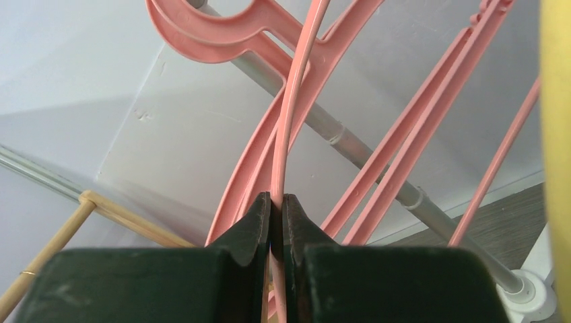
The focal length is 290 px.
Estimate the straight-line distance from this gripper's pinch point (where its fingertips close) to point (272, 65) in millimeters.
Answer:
107

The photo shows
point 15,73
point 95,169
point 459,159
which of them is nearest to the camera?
point 459,159

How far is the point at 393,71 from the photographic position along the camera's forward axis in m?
0.416

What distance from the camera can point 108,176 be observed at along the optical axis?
697 millimetres

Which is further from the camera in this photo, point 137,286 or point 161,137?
point 161,137

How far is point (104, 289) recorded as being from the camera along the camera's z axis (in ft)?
0.103

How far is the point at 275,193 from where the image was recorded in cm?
13.0

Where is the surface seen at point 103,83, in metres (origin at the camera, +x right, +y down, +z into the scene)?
(-0.323, -0.148, 0.523)

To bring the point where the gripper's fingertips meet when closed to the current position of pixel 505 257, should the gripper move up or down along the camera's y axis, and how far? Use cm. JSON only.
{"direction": "down", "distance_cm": 12.1}

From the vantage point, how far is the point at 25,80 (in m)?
0.546

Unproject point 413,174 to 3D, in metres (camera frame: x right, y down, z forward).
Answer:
(0.240, 0.017, 0.527)

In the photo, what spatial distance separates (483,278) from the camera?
0.033 metres

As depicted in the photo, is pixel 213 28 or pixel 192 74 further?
pixel 192 74

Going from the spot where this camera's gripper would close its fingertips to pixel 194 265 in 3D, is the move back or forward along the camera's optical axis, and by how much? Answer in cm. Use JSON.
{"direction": "back", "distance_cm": 11.6}

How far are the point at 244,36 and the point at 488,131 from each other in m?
0.433

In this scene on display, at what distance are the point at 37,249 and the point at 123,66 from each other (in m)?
0.476

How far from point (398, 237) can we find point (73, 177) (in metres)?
0.785

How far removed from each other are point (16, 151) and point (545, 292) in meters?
1.031

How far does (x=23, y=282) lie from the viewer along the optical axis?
19.64 inches

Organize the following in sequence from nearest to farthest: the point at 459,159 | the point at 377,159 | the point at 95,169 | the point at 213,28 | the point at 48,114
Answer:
the point at 213,28 → the point at 377,159 → the point at 459,159 → the point at 48,114 → the point at 95,169

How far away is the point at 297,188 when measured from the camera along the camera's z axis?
0.609m

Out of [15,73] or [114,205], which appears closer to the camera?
[15,73]

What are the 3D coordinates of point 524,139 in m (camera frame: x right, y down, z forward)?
(0.370, -0.039, 0.440)

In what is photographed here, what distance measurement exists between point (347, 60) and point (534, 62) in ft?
0.776

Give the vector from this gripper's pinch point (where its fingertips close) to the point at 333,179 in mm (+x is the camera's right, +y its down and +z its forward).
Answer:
(105, 10, 423)

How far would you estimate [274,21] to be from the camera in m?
0.185

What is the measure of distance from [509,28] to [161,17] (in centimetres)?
40.3
